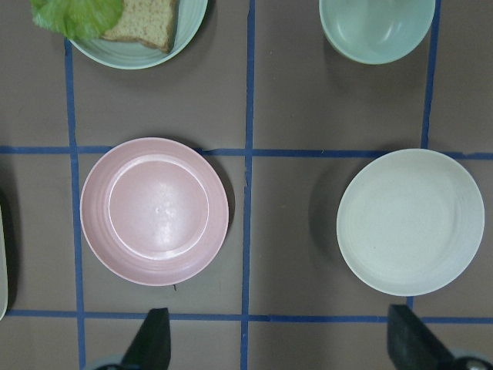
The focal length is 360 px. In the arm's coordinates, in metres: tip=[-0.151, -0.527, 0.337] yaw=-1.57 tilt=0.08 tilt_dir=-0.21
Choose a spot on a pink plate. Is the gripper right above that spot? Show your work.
Pink plate: pixel (155, 202)
Going straight down, the gripper lands at: (255, 217)
Offset right in the picture ≈ -0.142 m
Offset up in the picture ≈ 0.025 m
Picture right, in the arm's axes = (cos(yaw), sin(yaw)) = (cos(-1.57), sin(-1.57)) = (0.001, -1.000)
Picture up, in the arm's axes = (-sin(yaw), cos(yaw)) = (1.000, 0.001)
Move = offset right · picture right + offset up · picture up = -0.142 · (0.001, -1.000) + 0.025 · (1.000, 0.001) = (0.025, 0.142) m
New position = tip + move = (-0.151, -0.527) + (0.025, 0.142) = (-0.126, -0.385) m
Distance to move = √(0.025² + 0.142²) = 0.144 m
Lined up (within 0.02 m)? 0.144 ≥ 0.02, so no
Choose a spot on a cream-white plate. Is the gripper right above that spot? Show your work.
Cream-white plate: pixel (411, 211)
Going straight down, the gripper lands at: (255, 217)
Offset right in the picture ≈ 0.219 m
Offset up in the picture ≈ 0.004 m
Picture right, in the arm's axes = (cos(yaw), sin(yaw)) = (cos(-1.57), sin(-1.57)) = (0.001, -1.000)
Picture up, in the arm's axes = (-sin(yaw), cos(yaw)) = (1.000, 0.001)
Move = offset right · picture right + offset up · picture up = 0.219 · (0.001, -1.000) + 0.004 · (1.000, 0.001) = (0.004, -0.219) m
New position = tip + move = (-0.151, -0.527) + (0.004, -0.219) = (-0.147, -0.746) m
Distance to move = √(0.004² + (-0.219)²) = 0.219 m
Lined up (within 0.02 m)? 0.219 ≥ 0.02, so no
